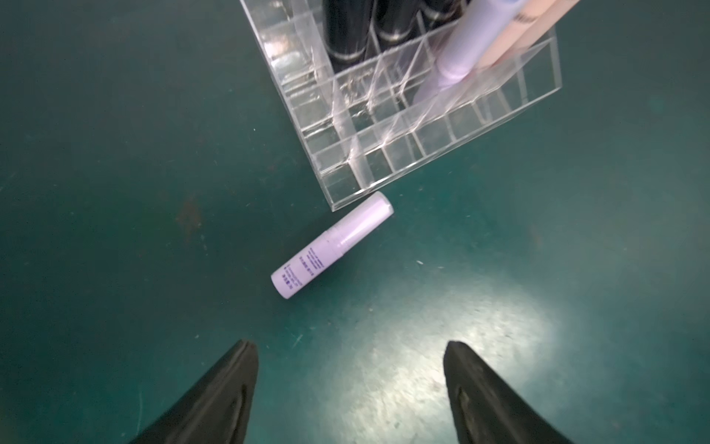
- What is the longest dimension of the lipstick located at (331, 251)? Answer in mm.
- 80 mm end to end.
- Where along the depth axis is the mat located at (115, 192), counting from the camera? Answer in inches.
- It's about 5.9 in away.
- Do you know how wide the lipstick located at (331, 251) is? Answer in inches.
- Just about 0.7 in.
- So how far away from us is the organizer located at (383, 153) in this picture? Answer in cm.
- Its depth is about 16.4 cm.
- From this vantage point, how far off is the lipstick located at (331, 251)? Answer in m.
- The camera is 0.145 m from the lipstick located at (331, 251).
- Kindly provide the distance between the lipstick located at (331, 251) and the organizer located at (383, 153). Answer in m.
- Around 0.069 m.
